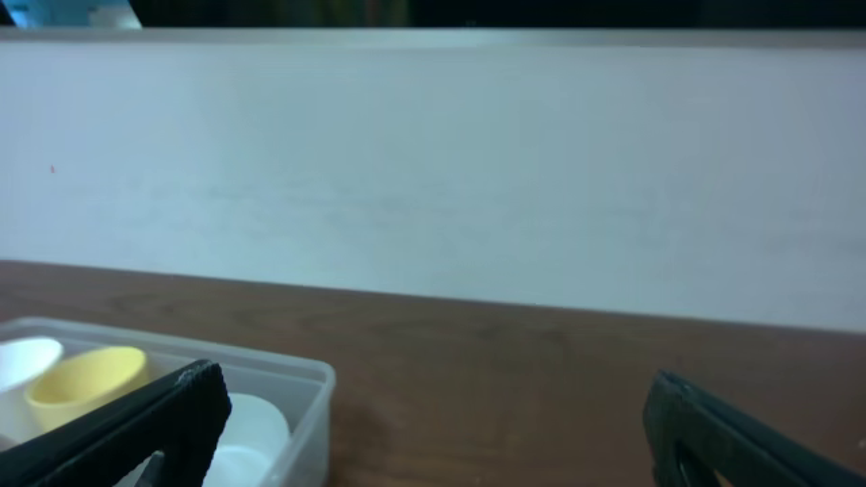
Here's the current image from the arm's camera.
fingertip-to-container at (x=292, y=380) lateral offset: 106mm to the left
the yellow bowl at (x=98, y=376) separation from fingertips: 380mm
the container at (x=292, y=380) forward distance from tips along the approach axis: 190mm
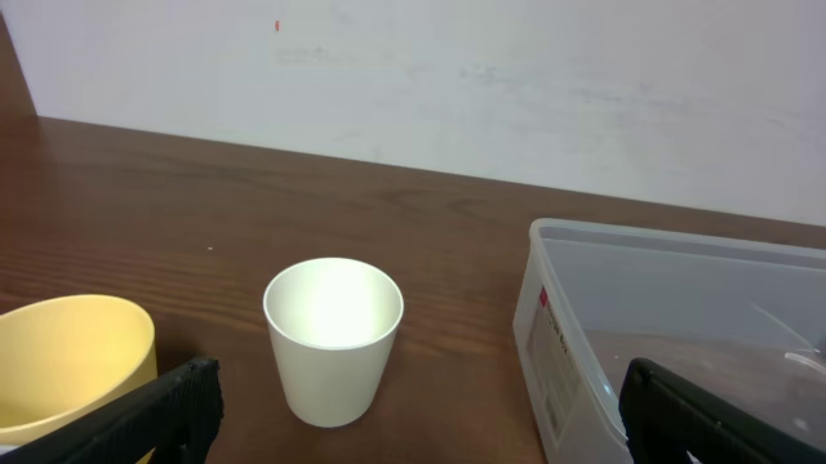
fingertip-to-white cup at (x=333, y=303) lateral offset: 53mm to the left
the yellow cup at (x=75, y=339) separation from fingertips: 217mm
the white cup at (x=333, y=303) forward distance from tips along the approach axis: 155mm
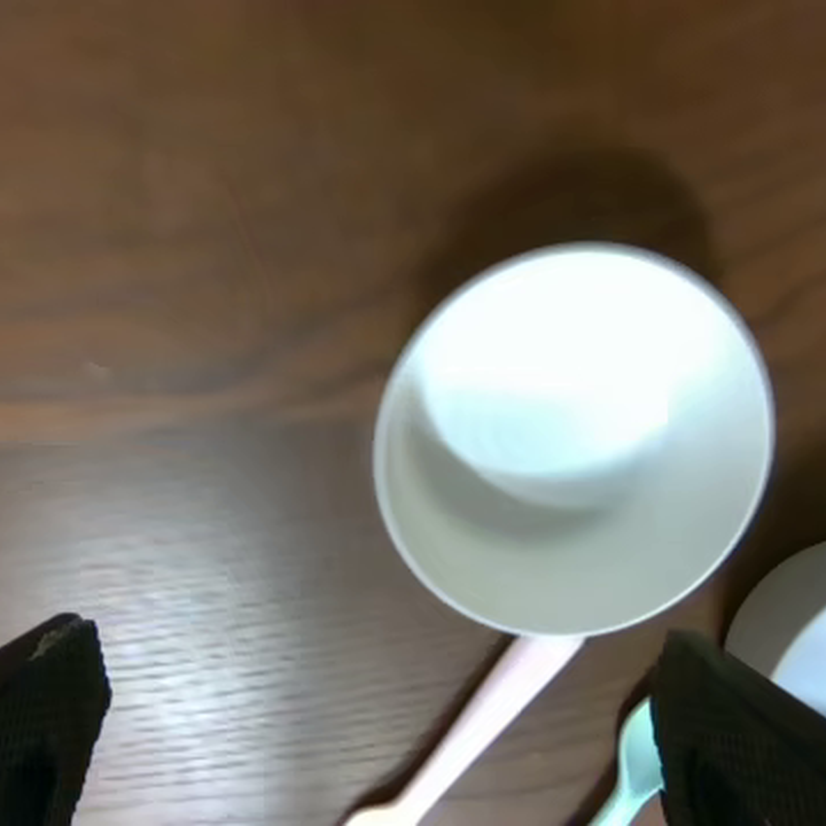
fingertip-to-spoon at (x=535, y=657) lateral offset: 63mm to the right
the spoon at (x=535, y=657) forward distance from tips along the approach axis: 147mm
